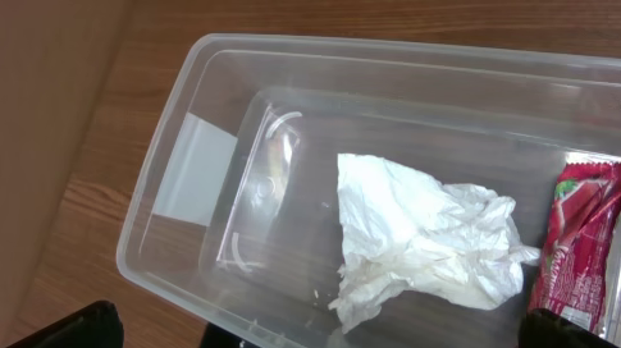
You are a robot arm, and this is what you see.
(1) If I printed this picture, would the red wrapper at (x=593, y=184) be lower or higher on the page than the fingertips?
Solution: Higher.
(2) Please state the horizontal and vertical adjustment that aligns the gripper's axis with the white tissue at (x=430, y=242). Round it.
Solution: Right by 7 cm, down by 8 cm.
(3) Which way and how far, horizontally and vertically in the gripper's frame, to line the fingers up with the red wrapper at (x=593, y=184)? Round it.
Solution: Right by 17 cm, down by 4 cm.
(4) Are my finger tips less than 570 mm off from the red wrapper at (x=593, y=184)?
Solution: Yes.
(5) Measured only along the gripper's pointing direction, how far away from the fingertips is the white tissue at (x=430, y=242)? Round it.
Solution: 15 cm.
